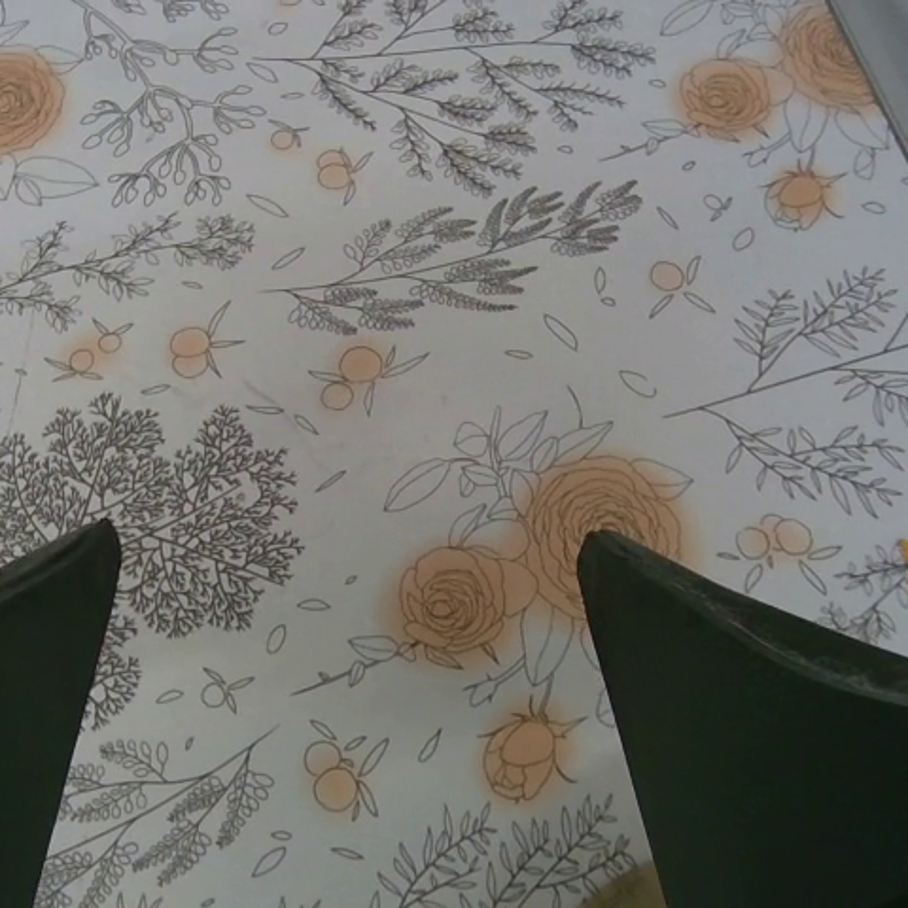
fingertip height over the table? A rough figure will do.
approx. 41 mm

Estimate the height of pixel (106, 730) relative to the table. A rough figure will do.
approx. 0 mm

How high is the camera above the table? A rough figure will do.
approx. 190 mm

